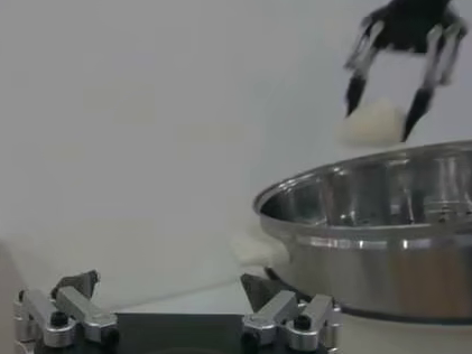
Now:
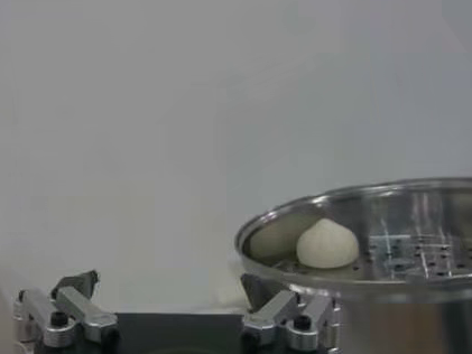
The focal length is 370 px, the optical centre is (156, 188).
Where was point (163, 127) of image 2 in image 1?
[176, 102]
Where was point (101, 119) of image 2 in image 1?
[114, 95]
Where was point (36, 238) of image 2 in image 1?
[51, 215]
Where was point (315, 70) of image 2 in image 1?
[332, 40]
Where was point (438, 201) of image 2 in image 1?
[466, 165]
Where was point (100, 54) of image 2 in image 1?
[113, 29]
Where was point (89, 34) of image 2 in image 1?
[101, 9]
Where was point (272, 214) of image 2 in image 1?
[292, 181]
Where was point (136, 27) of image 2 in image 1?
[148, 1]
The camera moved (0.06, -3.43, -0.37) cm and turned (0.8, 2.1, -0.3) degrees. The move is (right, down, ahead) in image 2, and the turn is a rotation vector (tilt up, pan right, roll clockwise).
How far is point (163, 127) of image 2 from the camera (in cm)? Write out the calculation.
In image 1: (176, 102)
Lens distortion: small
Corrected for the turn = (176, 102) rotated by (-0.8, -2.1, 0.3) degrees = (163, 108)
Parallax in y = 108 - 127 = -19 px
Pixels from centre = 108 - 188 = -80 px
Depth = (focal length · move down - pixels from centre · move ahead) / parallax = (370 · (-3.43) - (-80) · (-0.37)) / (-19) = (-1269.1 - 29.6) / (-19) = -1298.7 / (-19) = 68.4 cm
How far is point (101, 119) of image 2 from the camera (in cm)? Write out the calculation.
In image 1: (114, 95)
Lens distortion: small
Corrected for the turn = (114, 95) rotated by (-0.8, -2.1, 0.3) degrees = (101, 100)
Parallax in y = 100 - 119 = -19 px
Pixels from centre = 100 - 188 = -88 px
Depth = (focal length · move down - pixels from centre · move ahead) / parallax = (370 · (-3.43) - (-88) · (-0.37)) / (-19) = (-1269.1 - 32.56) / (-19) = -1301.66 / (-19) = 68.5 cm
